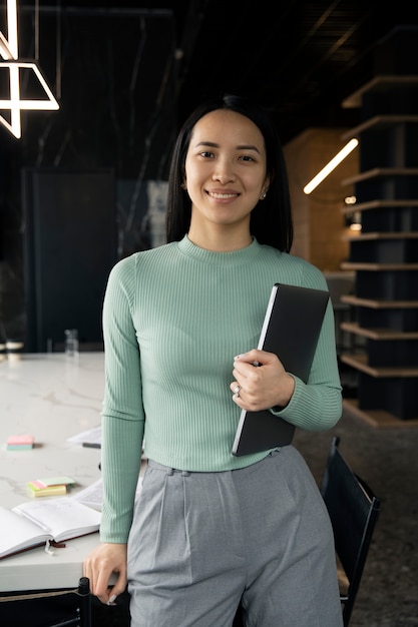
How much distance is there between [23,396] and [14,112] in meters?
1.33

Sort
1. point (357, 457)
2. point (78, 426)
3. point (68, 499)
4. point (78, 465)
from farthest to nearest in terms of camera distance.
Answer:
point (357, 457)
point (78, 426)
point (78, 465)
point (68, 499)

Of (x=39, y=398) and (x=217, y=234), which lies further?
(x=39, y=398)

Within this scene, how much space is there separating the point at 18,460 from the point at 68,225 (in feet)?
14.9

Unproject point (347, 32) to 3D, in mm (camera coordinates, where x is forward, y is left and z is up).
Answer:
(6117, -1237, 2515)

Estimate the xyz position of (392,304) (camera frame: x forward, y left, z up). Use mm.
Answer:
(5492, -1473, 68)

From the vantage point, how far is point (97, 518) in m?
1.48

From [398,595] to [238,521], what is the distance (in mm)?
2096

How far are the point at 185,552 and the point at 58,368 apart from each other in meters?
2.65

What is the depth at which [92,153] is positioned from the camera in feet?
20.5

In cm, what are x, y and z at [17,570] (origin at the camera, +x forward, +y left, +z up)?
(128, 36, -48)

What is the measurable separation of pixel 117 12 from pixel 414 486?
4.70 metres

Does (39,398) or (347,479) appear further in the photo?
(39,398)

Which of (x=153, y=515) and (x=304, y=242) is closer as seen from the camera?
(x=153, y=515)

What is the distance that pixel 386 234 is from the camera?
5488mm

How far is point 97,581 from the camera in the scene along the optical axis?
1.20 metres

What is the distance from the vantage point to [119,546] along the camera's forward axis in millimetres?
1202

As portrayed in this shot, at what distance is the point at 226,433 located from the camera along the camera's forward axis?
1189 millimetres

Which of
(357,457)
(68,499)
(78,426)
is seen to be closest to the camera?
(68,499)

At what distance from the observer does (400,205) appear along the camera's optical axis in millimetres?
5531

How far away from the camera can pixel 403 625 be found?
266cm

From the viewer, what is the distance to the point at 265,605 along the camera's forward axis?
1127mm

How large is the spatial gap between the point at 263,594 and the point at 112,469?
33 centimetres
